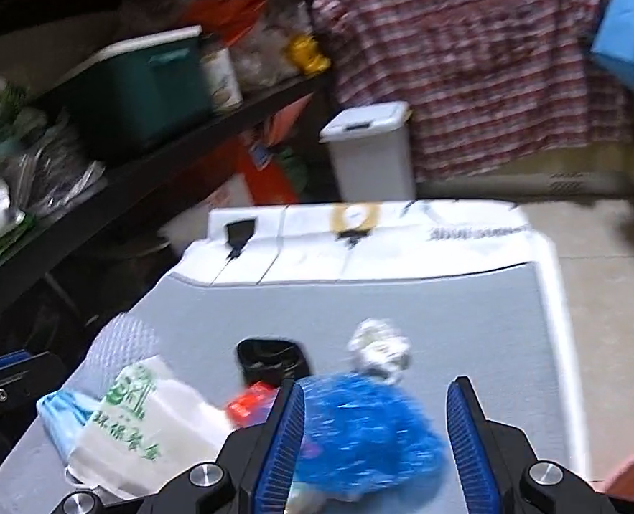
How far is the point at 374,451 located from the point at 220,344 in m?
0.236

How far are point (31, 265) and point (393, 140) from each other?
831 mm

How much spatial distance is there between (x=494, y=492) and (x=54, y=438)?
1.224ft

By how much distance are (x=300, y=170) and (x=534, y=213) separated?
669 mm

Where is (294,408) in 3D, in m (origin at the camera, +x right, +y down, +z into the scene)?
(-0.007, 0.039, 0.109)

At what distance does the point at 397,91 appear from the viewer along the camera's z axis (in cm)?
113.0

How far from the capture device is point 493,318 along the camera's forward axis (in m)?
0.341

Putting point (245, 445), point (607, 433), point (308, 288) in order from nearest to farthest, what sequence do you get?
point (245, 445) → point (308, 288) → point (607, 433)

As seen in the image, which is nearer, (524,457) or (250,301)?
(524,457)

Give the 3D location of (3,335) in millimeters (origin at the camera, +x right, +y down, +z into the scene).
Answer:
(-416, 91, 464)

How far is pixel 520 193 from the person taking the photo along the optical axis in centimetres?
120.1

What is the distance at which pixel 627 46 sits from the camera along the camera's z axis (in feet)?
1.941

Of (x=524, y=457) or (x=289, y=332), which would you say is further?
(x=289, y=332)

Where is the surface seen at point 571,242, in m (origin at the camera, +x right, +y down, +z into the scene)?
(0.626, -0.044, 0.962)

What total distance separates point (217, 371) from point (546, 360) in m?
0.276

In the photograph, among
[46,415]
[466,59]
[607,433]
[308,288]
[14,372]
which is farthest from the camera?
[466,59]

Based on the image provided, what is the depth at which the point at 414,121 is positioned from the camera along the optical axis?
3.747ft

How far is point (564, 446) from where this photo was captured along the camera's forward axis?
0.706ft

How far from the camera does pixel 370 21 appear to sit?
1057 millimetres

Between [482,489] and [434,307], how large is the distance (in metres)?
0.316

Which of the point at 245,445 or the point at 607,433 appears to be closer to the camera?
the point at 245,445

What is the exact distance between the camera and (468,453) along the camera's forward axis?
0.286 feet

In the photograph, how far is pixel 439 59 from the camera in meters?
1.049
